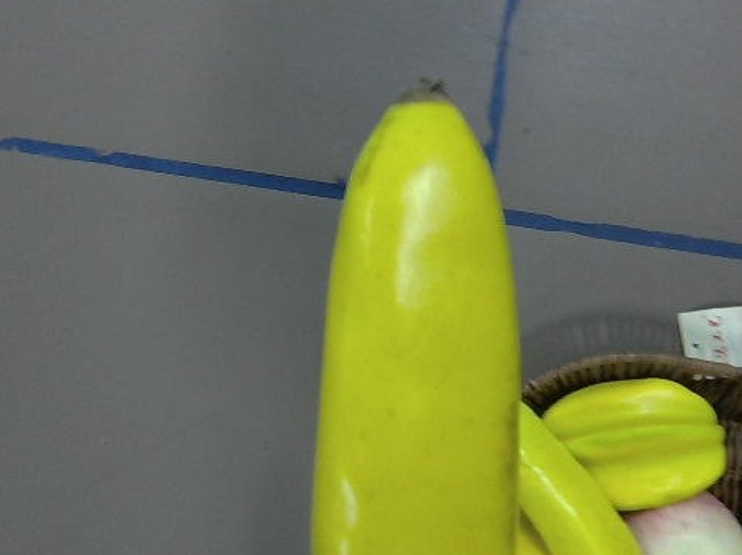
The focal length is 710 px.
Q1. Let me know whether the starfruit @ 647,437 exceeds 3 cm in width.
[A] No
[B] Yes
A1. B

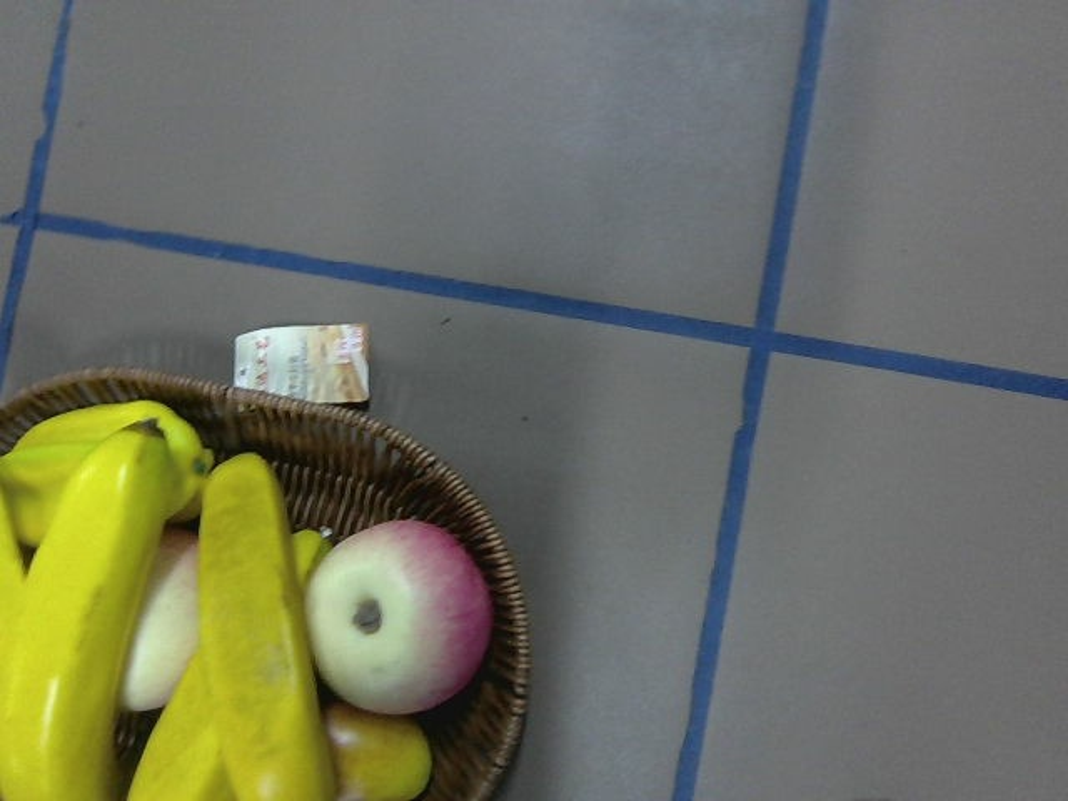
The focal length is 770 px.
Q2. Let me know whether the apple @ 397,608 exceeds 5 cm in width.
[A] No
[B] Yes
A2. B

